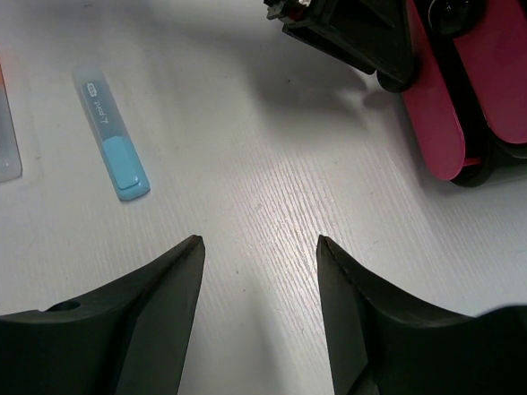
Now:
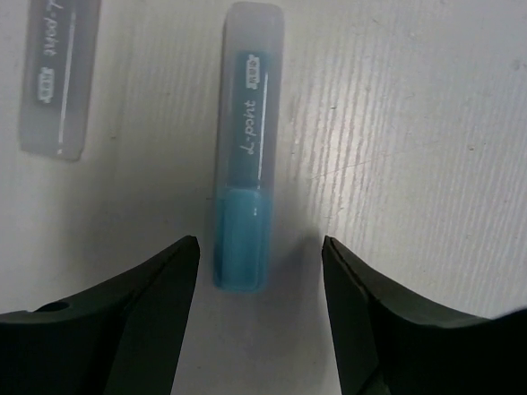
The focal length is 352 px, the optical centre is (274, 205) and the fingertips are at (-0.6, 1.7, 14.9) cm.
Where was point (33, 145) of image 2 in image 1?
out of view
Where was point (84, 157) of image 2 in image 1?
[24, 174]
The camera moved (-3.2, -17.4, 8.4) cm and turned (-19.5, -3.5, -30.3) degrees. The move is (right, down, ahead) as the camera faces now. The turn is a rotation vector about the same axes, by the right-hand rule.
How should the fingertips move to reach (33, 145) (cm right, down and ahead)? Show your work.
Match in image 1: out of view, so can't triangulate
Depth by eye: about 13.8 cm
Right of the camera: about -9.6 cm
Down from the camera: about -2.4 cm
From the fingertips = (right, down, depth) - fingertips = (-9.6, -2.4, 13.8) - (-0.6, 1.7, 14.9) = (-9.0, -4.1, -1.1) cm
Between the fingers? no
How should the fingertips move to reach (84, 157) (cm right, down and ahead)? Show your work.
Match in image 1: (24, 174)
Lens distortion: small
With the camera's turn undone = (24, 174) rotated by (19.5, 3.5, 30.3) degrees = (106, -84)
Parallax in y = -84 - 157 = -241 px
Pixels from centre = -84 - 205 = -289 px
Depth = (focal length * move down - pixels from centre * move ahead) / parallax = (352 * (-17.4) - (-289) * 8.4) / (-241) = (-6124.8 - (-2427.6)) / (-241) = -3697.2 / (-241) = 15.3 cm
Right of the camera = (x - centre x) * depth / focal length = (84 - 274) * 15.3 / 352 = -8.3 cm
Down from the camera = (y - centre y) * depth / focal length = (157 - 205) * 15.3 / 352 = -2.1 cm
From the fingertips = (right, down, depth) - fingertips = (-8.3, -2.1, 15.3) - (-0.6, 1.7, 14.9) = (-7.7, -3.8, 0.4) cm
Between the fingers? no
